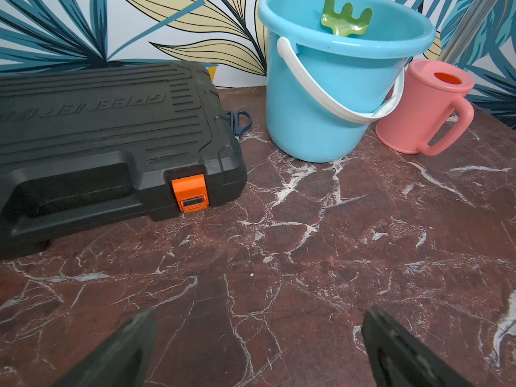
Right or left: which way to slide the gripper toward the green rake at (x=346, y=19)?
right
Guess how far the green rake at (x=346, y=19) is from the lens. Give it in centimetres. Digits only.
34.3
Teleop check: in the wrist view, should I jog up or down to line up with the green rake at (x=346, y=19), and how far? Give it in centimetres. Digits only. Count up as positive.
+16.2
